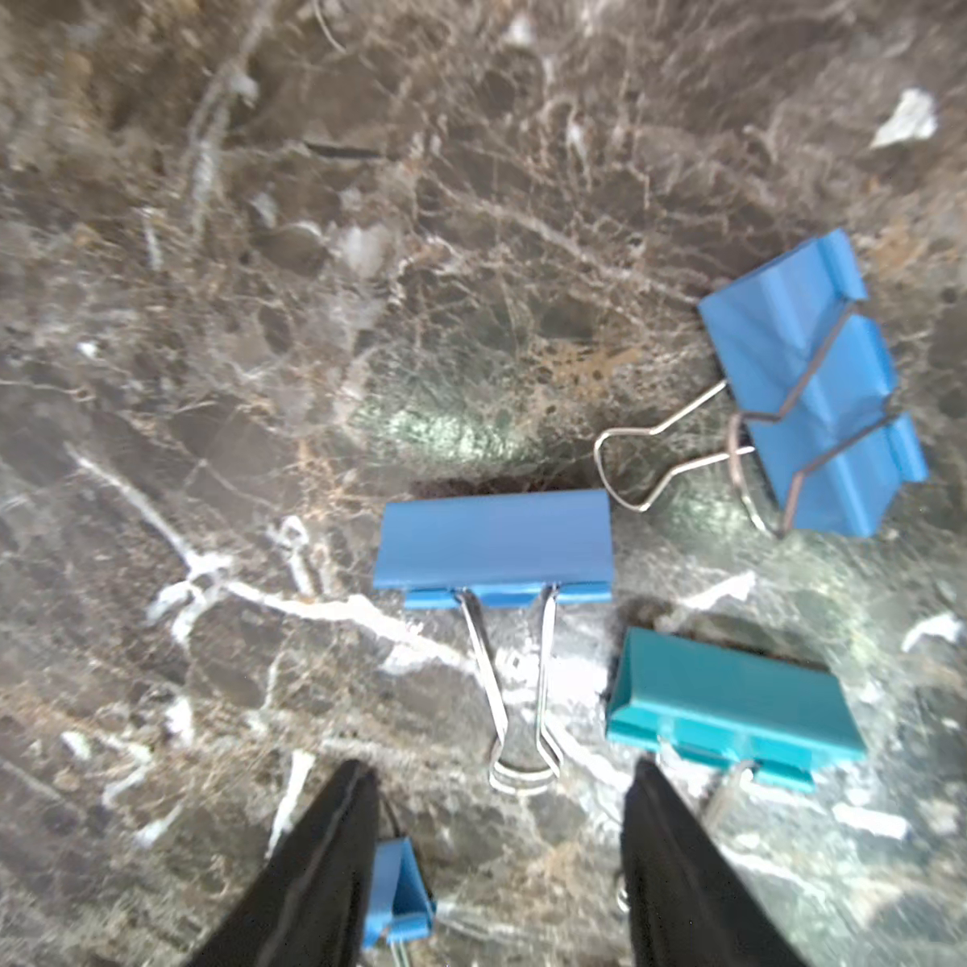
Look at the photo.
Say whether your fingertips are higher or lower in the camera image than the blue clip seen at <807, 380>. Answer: In the camera image, the fingertips appear lower than the blue clip seen at <807, 380>.
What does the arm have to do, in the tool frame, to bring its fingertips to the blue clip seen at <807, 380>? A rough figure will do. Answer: Move the gripper 6 cm right, 6 cm up and 3 cm forward.
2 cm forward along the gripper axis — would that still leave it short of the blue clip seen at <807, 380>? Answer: yes
